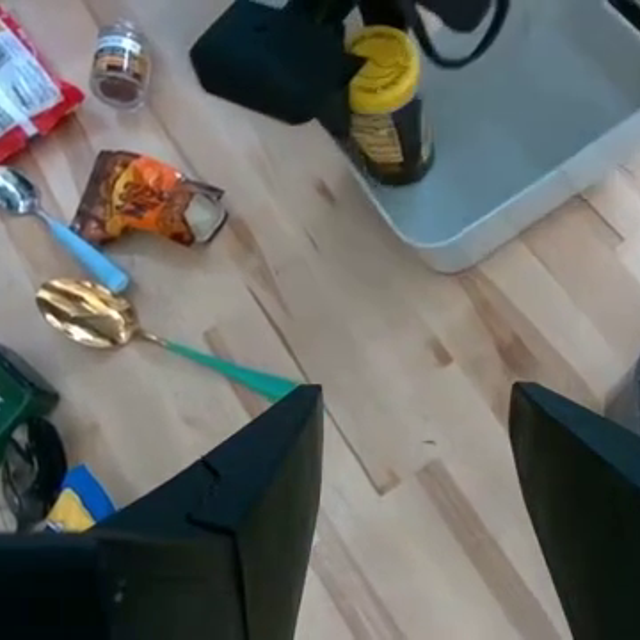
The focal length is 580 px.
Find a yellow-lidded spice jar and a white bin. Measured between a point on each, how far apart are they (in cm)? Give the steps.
Yellow-lidded spice jar: at (390, 134), depth ≈ 34.3 cm
White bin: at (544, 114), depth ≈ 42.7 cm
Gap in the image plane ≈ 12.4 cm
Depth gap = 42.7 - 34.3 = 8.4 cm
Total distance = √(gap in the image plane² + depth gap²) = √(12.4² + 8.4²) = 15.0 cm
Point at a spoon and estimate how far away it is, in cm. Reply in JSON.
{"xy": [11, 192], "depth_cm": 43.0}
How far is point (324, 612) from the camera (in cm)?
33.8
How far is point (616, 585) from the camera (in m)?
0.070
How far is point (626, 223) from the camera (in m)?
0.401
